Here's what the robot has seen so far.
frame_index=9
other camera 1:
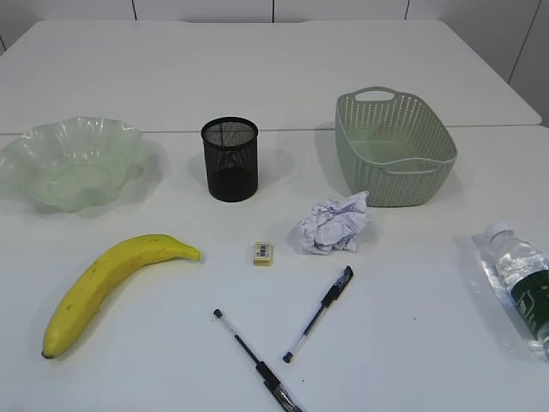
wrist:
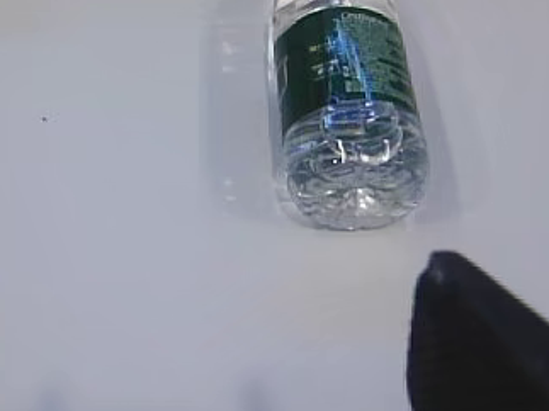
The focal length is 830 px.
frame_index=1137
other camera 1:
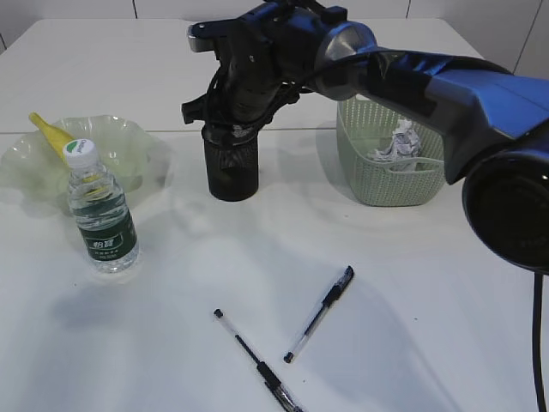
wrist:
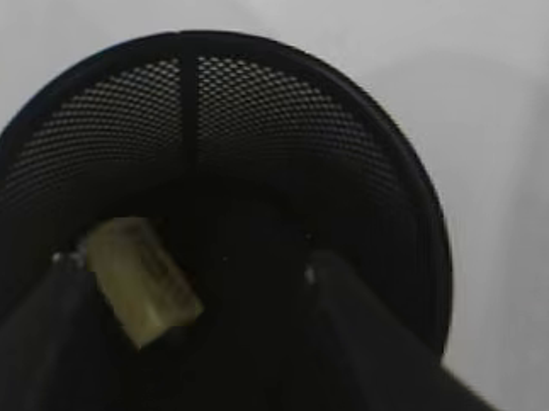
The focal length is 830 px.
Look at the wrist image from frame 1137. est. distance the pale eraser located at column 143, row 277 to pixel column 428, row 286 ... 99 mm
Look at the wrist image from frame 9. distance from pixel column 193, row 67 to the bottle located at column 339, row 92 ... 110 mm
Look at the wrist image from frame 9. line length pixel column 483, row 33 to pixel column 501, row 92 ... 40 mm
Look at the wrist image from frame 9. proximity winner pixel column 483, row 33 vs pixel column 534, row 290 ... Pixel column 534, row 290
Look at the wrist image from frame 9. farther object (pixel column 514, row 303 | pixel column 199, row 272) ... Pixel column 199, row 272
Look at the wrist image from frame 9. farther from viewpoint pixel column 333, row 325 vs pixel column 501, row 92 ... Pixel column 501, row 92
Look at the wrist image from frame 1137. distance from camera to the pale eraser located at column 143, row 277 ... 222 mm
